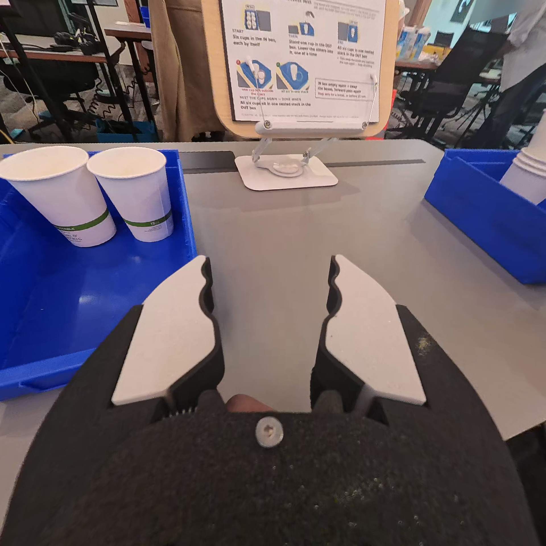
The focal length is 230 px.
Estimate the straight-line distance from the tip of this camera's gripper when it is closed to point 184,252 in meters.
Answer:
0.245

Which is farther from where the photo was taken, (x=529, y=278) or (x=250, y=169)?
(x=250, y=169)

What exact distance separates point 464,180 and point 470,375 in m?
0.363

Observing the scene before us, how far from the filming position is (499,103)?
217.1 centimetres

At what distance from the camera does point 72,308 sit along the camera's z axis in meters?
0.272

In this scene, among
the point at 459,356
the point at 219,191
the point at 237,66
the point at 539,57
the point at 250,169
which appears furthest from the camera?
the point at 539,57

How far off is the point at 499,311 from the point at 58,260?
62.6cm

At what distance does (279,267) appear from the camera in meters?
0.348

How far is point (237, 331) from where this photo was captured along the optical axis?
27.4cm

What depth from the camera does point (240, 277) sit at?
32.8cm

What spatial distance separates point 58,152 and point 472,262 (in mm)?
642

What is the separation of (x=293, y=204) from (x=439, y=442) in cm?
45.0

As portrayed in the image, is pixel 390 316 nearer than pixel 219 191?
Yes

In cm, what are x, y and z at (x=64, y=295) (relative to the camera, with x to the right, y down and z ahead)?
(-25.6, 2.8, 28.2)

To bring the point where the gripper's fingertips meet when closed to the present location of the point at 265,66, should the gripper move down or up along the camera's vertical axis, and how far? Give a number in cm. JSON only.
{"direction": "up", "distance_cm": 31.3}

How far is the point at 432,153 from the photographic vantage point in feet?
2.414

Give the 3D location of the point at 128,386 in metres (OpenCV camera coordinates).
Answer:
(-0.039, 0.030, 0.062)

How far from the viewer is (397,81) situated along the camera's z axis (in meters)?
3.902

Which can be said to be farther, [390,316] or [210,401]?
[390,316]

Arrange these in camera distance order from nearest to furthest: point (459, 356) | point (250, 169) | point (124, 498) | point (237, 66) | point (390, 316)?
point (124, 498)
point (390, 316)
point (459, 356)
point (237, 66)
point (250, 169)

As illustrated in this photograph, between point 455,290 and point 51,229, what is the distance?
0.609 meters

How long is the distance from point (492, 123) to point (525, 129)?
2477 millimetres

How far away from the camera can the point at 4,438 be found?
19.1 cm

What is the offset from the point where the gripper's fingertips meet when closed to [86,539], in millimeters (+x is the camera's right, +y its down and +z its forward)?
(-29, 52, -107)

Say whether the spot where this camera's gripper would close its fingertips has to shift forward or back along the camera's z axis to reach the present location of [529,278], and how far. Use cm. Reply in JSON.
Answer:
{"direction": "forward", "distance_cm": 21.3}

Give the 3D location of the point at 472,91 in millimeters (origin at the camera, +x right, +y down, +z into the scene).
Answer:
(4041, -3689, 4647)

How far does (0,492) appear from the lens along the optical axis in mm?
171
